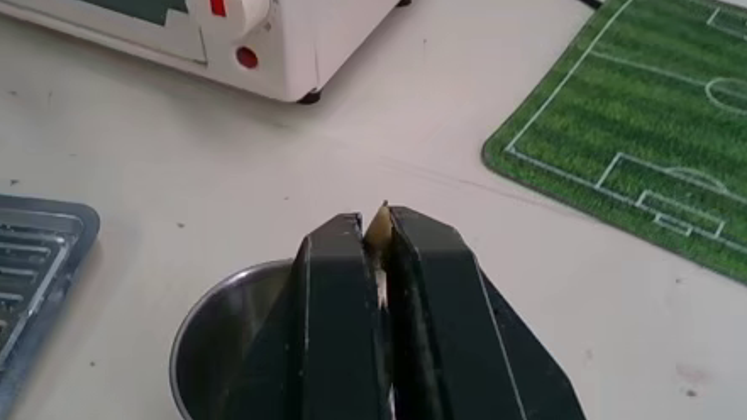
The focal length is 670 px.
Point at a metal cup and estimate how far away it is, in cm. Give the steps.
Position in the image: (217, 332)
Opposite edges: (183, 417), (248, 268)
Apparent span = √((248 − 183)² + (417 − 268)²) = 163 px
True span ≈ 4.5 cm
Distance from the camera = focal length × true span / apparent span = 670 × 4.5 / 163 = 18.5 cm
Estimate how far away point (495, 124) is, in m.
0.37
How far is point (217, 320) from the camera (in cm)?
18.9
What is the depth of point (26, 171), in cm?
35.1
